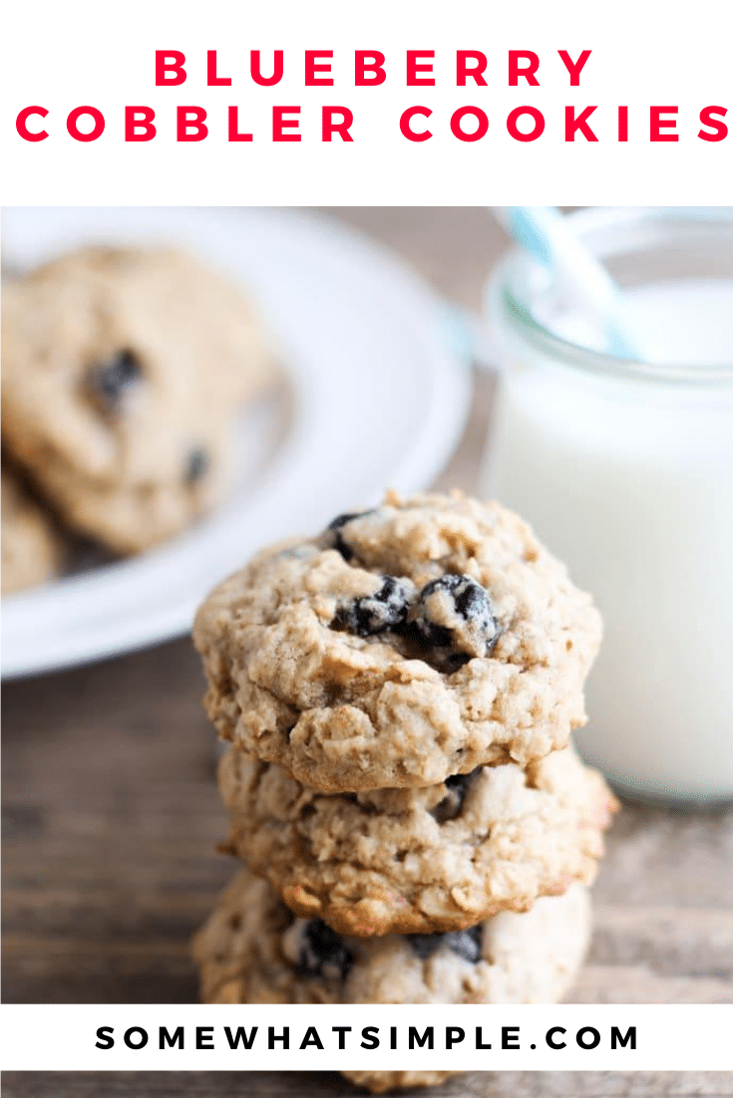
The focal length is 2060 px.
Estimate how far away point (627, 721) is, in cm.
41.9
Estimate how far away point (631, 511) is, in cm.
40.1
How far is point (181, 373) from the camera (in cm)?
50.5
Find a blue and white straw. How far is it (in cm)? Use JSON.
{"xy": [574, 272], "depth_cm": 40.0}
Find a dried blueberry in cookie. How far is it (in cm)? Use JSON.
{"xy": [456, 621], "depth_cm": 33.7}
